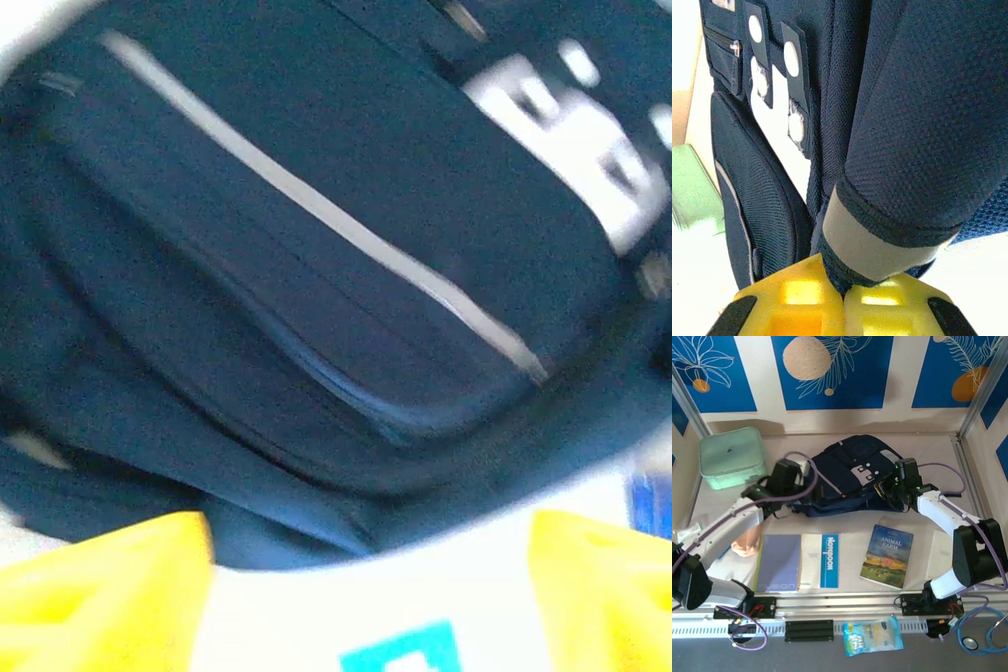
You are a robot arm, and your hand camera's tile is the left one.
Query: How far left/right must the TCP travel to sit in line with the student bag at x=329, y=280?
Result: 1.5cm to the left.
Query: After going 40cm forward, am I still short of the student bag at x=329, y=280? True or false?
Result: False.
